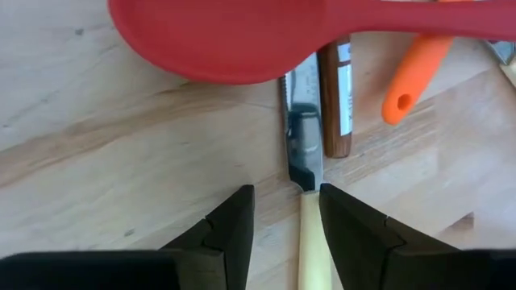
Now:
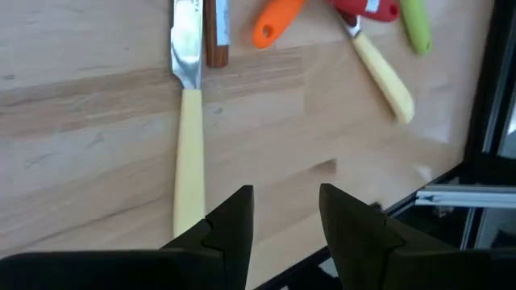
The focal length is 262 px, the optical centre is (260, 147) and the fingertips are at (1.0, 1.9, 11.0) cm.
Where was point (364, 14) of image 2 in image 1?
out of view
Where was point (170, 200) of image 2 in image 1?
out of view
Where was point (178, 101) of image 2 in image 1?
[297, 205]
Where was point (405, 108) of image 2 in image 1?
out of view
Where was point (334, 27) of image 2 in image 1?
[479, 54]
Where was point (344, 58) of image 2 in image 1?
[490, 90]
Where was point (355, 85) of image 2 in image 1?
[504, 119]
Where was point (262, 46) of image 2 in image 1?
[395, 121]
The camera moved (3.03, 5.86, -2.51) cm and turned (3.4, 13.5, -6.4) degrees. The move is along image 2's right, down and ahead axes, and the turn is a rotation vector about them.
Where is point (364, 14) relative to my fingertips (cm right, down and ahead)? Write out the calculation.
Match in image 1: out of view, so can't triangulate
Depth by eye: about 16.8 cm
Right of the camera = (x - centre x) * depth / focal length = (364 - 260) * 16.8 / 262 = 6.7 cm
Down from the camera = (y - centre y) * depth / focal length = (14 - 147) * 16.8 / 262 = -8.5 cm
From the fingertips = (right, down, depth) - fingertips = (6.7, -8.5, 16.8) - (1.0, 1.9, 11.0) = (5.7, -10.4, 5.8) cm
Is that point where the fingertips would close? no
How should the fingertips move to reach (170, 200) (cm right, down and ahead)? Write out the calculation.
Match in image 1: out of view, so can't triangulate
Depth by eye: about 15.7 cm
Right of the camera = (x - centre x) * depth / focal length = (170 - 260) * 15.7 / 262 = -5.4 cm
Down from the camera = (y - centre y) * depth / focal length = (200 - 147) * 15.7 / 262 = 3.2 cm
From the fingertips = (right, down, depth) - fingertips = (-5.4, 3.2, 15.7) - (1.0, 1.9, 11.0) = (-6.4, 1.3, 4.7) cm
Is that point where the fingertips would close? no
